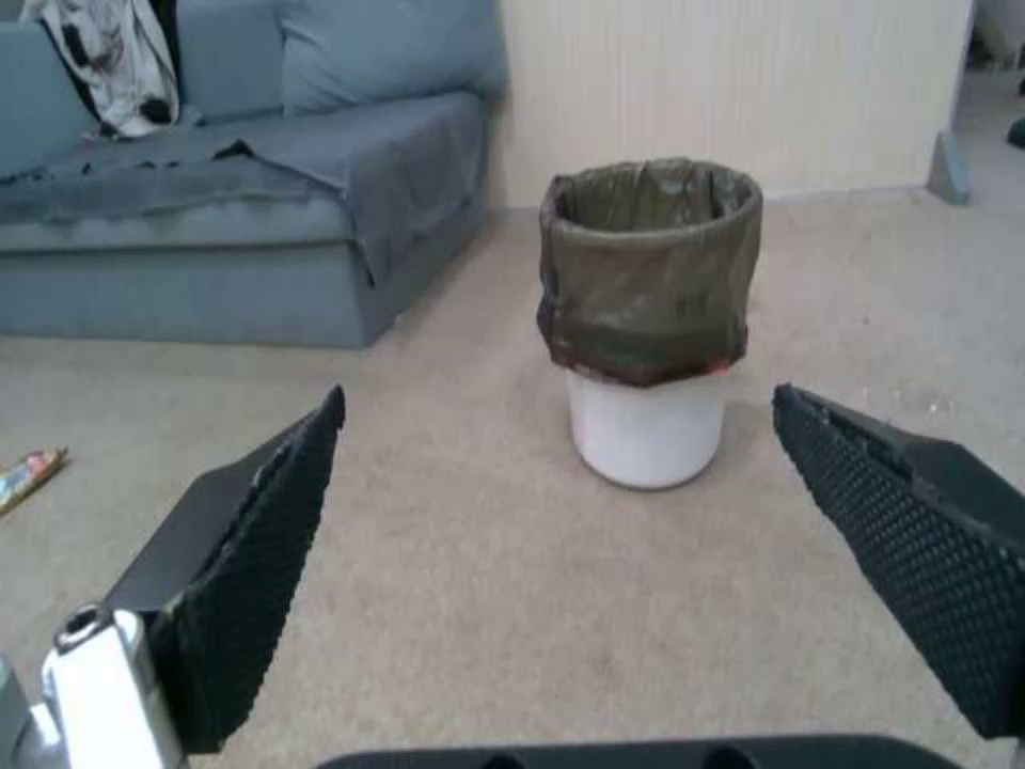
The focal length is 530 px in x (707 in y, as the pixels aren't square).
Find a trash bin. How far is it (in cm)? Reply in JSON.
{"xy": [649, 244], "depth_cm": 52.1}
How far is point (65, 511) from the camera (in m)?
0.699
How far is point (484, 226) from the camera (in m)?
1.582
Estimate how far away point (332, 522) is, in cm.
68.1
